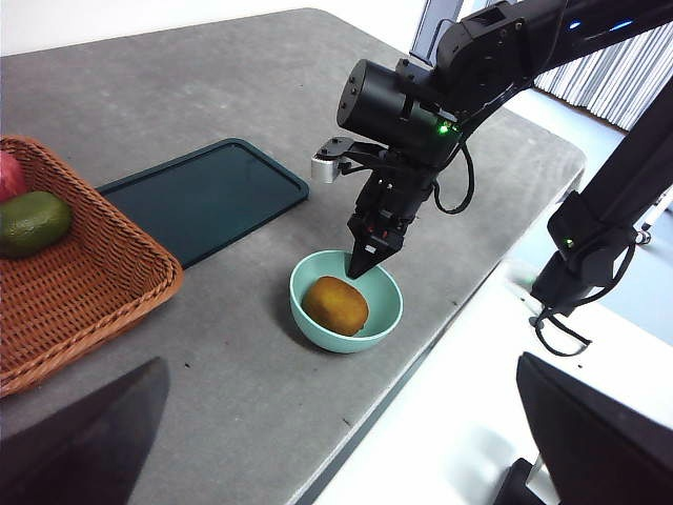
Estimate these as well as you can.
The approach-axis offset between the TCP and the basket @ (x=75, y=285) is 32.8 cm.
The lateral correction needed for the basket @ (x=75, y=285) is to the left.
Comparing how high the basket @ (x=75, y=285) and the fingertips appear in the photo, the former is higher.
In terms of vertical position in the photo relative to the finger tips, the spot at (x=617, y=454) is further down.
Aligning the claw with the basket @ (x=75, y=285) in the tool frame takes 26.7 cm to the left and 12.5 cm down.
